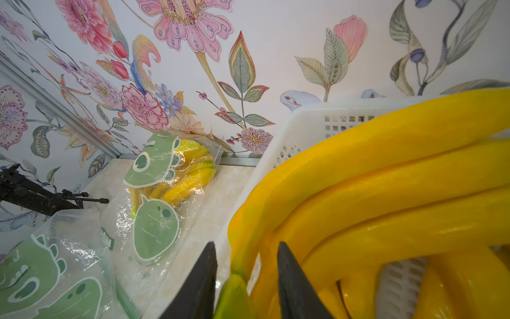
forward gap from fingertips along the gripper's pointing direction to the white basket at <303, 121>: 0.192 metres
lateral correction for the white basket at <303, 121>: right
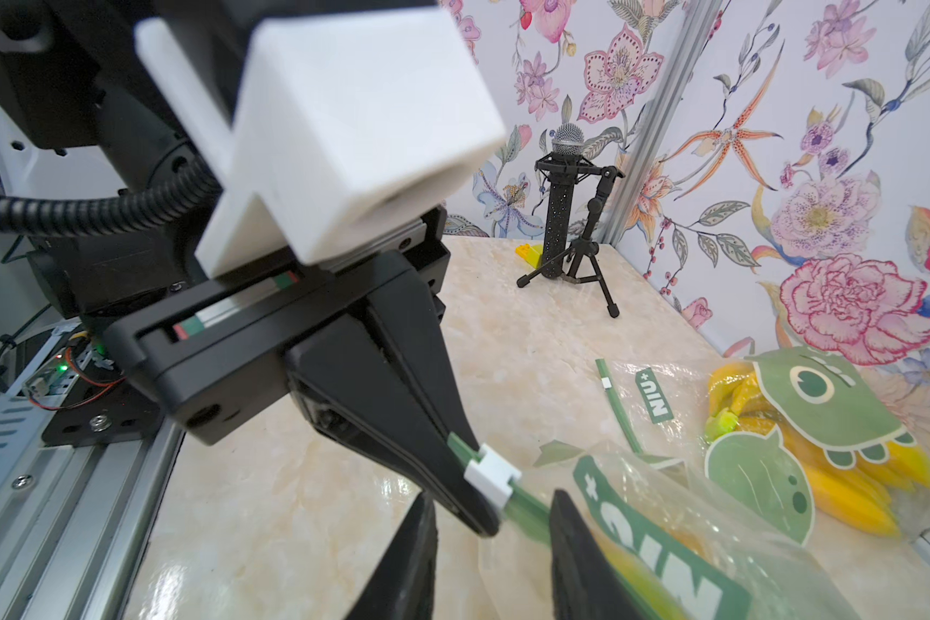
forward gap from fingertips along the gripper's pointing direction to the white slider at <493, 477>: 0.011 metres
